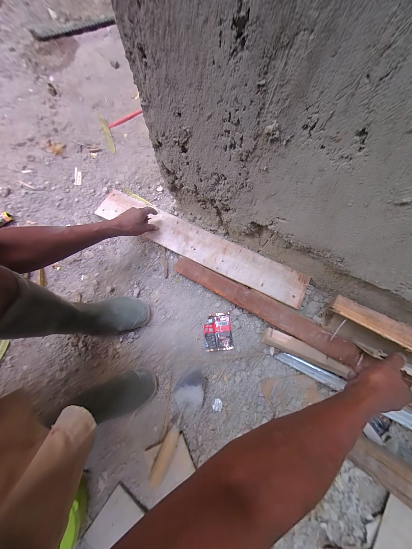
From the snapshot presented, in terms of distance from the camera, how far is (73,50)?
28.88 inches

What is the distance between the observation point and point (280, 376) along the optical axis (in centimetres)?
53.4

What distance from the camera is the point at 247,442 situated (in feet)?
0.758

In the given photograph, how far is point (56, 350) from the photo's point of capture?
540 millimetres

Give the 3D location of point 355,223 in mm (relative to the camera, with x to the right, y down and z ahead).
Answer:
(246, -85, 294)

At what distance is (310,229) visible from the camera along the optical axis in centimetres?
36.0

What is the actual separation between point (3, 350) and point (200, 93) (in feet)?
2.655

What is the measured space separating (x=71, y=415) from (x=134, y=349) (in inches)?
14.13

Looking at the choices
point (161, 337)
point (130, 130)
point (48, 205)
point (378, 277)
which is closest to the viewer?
point (378, 277)

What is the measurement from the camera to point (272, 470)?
19.6cm

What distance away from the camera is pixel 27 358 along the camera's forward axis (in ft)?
1.768

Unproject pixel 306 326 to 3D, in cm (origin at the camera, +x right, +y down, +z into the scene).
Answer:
(26.7, 13.9, 47.3)

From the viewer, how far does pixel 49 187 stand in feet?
2.081

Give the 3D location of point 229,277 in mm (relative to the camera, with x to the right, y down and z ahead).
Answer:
(73, 10, 560)

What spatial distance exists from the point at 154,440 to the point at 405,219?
732 millimetres

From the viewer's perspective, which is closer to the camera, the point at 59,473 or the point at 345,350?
the point at 59,473

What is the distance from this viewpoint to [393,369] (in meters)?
0.306

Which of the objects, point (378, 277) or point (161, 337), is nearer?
point (378, 277)

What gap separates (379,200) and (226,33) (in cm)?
27.0

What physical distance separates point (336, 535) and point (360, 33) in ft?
3.022

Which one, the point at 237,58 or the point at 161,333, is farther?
the point at 161,333

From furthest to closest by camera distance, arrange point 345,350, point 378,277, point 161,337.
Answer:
point 161,337 > point 345,350 > point 378,277

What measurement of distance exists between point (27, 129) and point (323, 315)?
1277 mm
